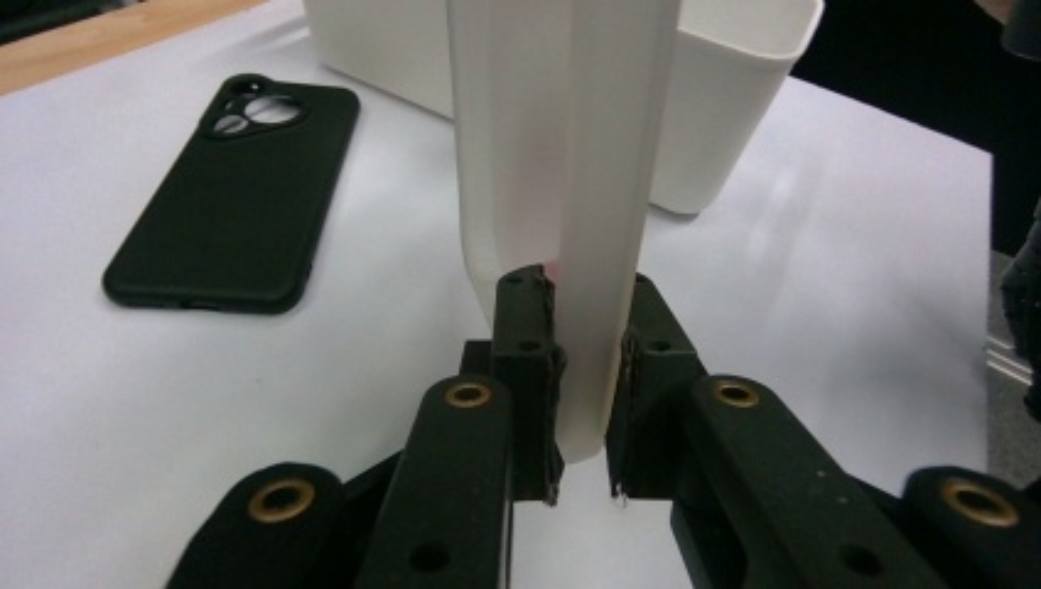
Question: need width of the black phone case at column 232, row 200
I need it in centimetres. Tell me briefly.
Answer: Just about 7.7 centimeters.

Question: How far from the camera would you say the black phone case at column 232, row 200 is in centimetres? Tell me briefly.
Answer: Maybe 24.1 centimeters.

